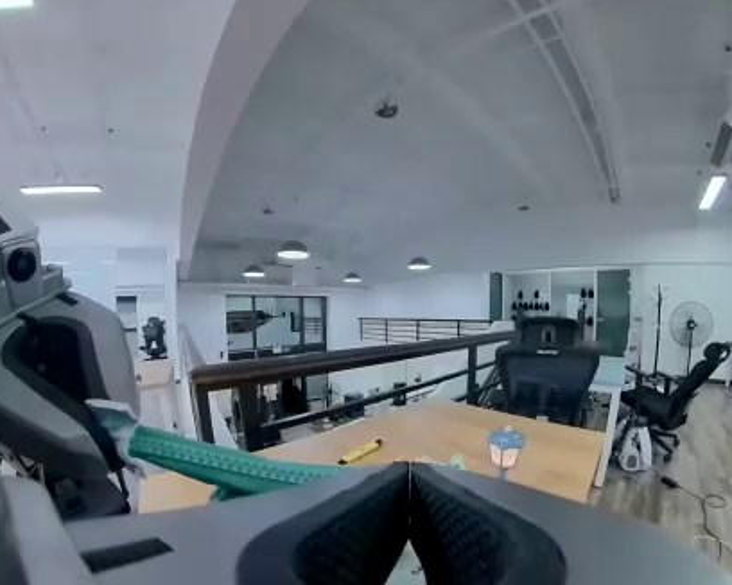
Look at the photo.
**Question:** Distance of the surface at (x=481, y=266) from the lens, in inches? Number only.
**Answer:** 212.9

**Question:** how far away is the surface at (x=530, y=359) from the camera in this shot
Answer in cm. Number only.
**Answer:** 115.2

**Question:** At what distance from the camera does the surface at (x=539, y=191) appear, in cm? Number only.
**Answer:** 421.3

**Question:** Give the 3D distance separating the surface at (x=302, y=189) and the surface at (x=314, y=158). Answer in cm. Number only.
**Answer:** 86.9

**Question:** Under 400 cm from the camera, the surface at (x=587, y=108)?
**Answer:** yes

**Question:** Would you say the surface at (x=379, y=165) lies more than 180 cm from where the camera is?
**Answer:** yes

